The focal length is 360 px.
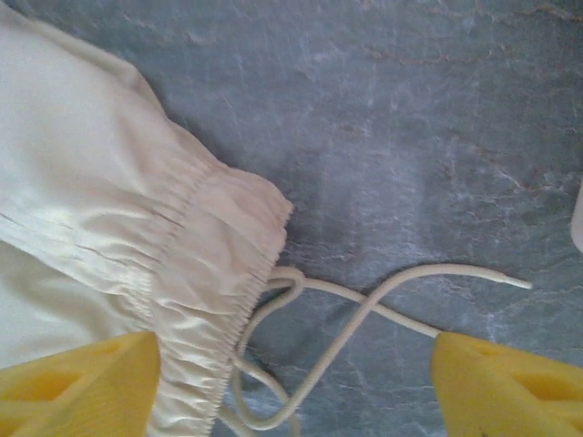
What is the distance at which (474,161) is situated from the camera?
0.611 feet

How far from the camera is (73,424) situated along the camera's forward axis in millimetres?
60

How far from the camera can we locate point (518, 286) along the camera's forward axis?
0.635 ft

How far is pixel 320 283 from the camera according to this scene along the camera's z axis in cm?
19.2

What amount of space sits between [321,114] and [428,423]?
0.184m

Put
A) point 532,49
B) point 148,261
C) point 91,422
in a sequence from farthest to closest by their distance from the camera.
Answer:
point 532,49, point 148,261, point 91,422

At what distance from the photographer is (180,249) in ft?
0.512

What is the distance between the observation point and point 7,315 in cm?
18.9

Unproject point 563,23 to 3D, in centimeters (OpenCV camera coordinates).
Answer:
(13.6, -9.7, 17.9)

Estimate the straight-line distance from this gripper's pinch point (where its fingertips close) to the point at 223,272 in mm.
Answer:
68

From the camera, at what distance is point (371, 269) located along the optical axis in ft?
0.630

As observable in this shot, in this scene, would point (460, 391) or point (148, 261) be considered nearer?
point (460, 391)

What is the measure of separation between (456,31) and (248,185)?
131 mm

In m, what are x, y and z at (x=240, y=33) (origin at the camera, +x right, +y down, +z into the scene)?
(-0.028, -0.092, 0.179)

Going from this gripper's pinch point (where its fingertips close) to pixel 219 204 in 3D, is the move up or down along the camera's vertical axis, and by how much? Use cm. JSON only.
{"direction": "up", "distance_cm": 4.0}

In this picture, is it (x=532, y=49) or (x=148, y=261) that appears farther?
(x=532, y=49)

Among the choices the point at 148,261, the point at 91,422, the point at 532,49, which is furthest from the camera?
the point at 532,49

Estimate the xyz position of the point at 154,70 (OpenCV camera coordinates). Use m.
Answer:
(-0.072, -0.074, 0.180)

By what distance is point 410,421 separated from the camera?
0.202 meters

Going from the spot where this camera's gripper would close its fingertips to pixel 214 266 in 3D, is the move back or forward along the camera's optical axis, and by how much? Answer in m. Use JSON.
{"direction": "forward", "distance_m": 0.059}

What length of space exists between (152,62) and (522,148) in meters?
0.197

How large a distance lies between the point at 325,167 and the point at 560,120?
125 mm

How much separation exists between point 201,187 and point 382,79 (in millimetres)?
106

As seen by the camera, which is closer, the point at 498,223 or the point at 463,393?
the point at 463,393

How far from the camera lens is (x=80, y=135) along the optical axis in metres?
0.169

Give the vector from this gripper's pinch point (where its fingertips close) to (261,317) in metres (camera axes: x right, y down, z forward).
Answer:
(-0.018, 0.020, 0.100)

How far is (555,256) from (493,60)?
11.0cm
